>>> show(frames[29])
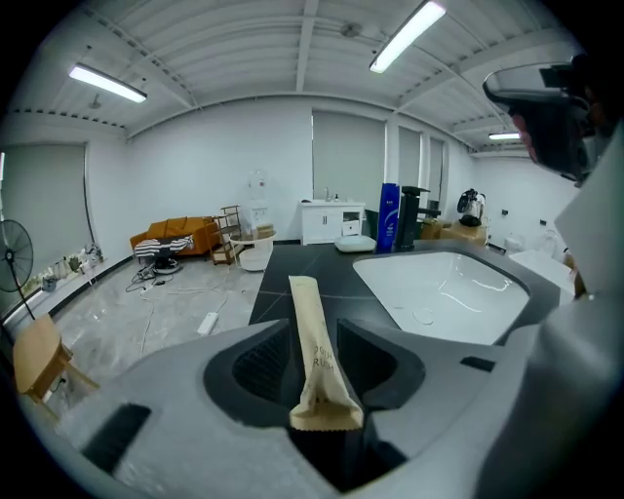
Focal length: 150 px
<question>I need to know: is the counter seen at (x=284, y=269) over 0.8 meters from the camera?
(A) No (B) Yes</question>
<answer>A</answer>
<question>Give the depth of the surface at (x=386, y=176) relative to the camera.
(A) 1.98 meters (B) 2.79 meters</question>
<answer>B</answer>
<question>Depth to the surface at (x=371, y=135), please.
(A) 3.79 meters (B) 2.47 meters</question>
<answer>B</answer>
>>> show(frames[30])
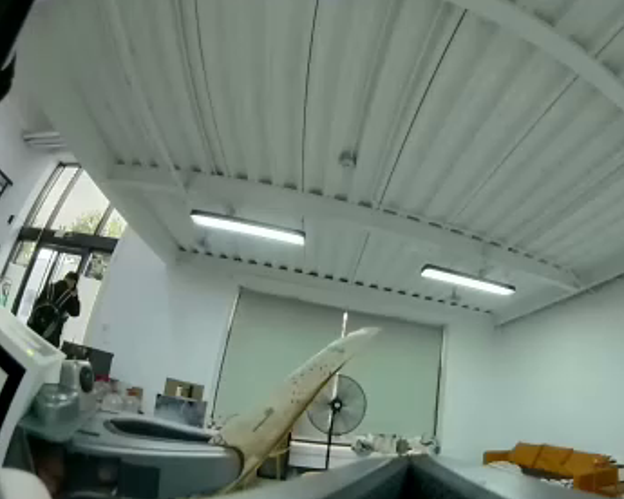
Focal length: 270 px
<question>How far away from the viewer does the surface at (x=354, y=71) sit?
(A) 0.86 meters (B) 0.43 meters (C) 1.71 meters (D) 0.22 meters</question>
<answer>C</answer>
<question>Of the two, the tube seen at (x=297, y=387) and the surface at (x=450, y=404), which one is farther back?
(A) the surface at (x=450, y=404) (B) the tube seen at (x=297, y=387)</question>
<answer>A</answer>
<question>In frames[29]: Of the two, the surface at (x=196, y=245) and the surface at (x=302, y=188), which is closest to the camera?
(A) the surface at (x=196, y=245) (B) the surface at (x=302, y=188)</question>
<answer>A</answer>
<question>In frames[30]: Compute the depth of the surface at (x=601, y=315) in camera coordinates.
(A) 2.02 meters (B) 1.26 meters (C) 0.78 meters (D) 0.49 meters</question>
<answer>A</answer>
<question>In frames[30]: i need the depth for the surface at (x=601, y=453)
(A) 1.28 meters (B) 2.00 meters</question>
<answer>A</answer>
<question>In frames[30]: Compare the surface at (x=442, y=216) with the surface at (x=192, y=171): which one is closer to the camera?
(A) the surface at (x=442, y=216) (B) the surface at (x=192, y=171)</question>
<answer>A</answer>
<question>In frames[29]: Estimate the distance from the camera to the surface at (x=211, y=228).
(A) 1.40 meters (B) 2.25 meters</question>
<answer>B</answer>
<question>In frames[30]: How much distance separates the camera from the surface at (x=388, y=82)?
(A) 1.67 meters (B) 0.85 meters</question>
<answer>A</answer>
